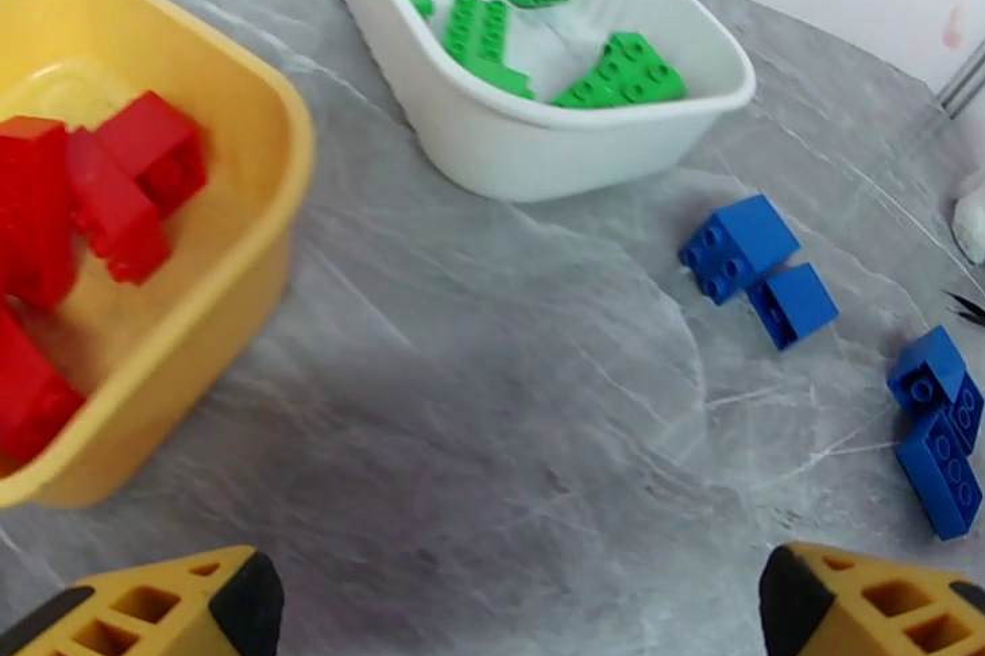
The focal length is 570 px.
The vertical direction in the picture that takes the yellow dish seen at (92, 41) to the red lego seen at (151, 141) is down.
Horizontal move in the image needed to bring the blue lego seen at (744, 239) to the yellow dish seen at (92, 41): left.
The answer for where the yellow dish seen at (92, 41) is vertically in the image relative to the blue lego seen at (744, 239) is up.
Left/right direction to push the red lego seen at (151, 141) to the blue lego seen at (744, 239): right.
